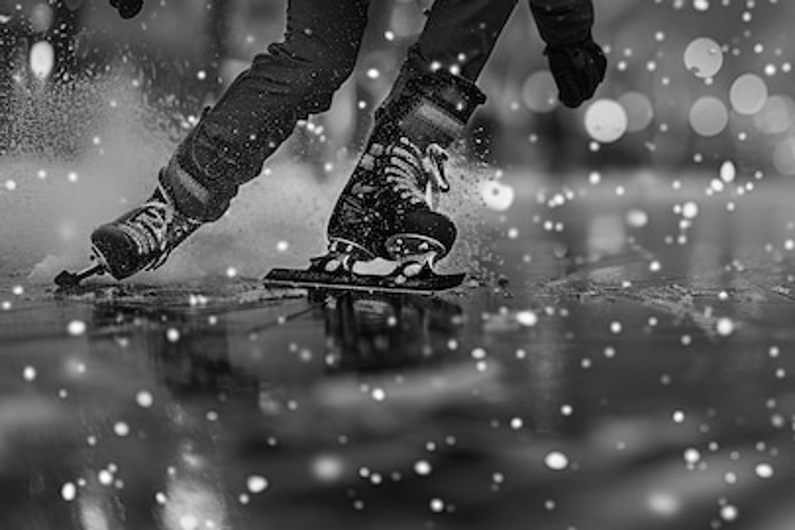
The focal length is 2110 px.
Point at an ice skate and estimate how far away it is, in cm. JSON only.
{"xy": [401, 185], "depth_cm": 325.3}
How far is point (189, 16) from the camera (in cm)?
402.6
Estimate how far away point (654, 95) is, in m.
5.040
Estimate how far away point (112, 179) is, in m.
3.671
